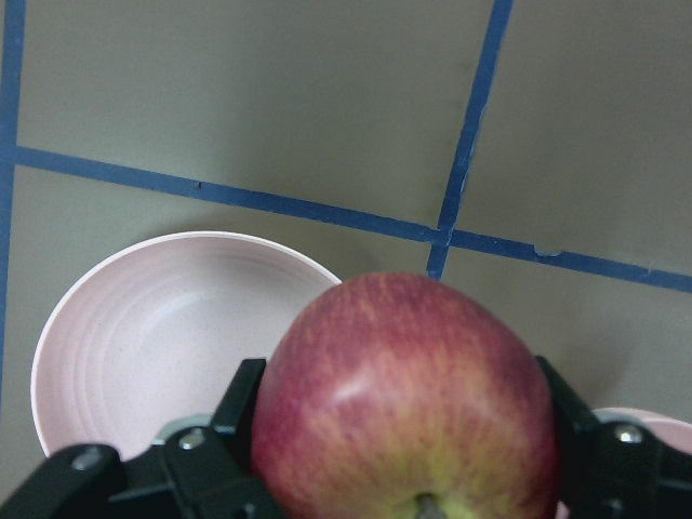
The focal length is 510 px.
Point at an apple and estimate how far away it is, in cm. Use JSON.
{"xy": [404, 408], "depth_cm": 10.2}
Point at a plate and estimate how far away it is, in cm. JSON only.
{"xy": [143, 346], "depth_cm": 28.9}
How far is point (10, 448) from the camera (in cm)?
30.6
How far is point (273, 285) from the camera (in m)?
0.281
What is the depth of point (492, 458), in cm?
10.3
